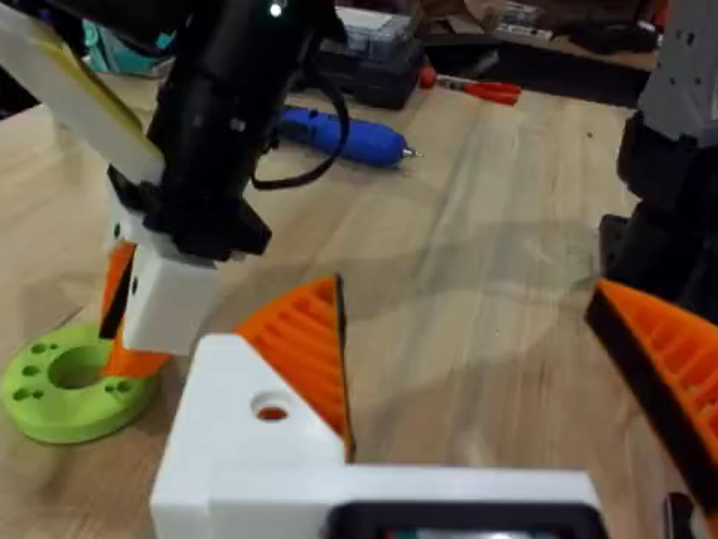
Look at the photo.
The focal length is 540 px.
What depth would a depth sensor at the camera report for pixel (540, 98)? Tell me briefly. From the lens, pixel (540, 98) is about 0.90 m away.
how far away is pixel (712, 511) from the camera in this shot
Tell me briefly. In this image, the depth of pixel (712, 511) is roughly 0.14 m.
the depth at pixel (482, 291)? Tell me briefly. Seen from the camera, pixel (482, 291) lies at a depth of 0.47 m.
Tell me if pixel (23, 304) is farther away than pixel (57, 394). Yes
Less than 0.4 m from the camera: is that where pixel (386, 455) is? Yes
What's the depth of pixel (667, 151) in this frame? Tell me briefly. Pixel (667, 151) has a depth from the camera of 0.40 m.
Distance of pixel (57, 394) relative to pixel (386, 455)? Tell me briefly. Straight-line distance, pixel (386, 455) to pixel (57, 394): 0.20 m.
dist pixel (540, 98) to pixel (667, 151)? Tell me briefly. The Euclidean distance from pixel (540, 98) to pixel (667, 151) measures 0.54 m.
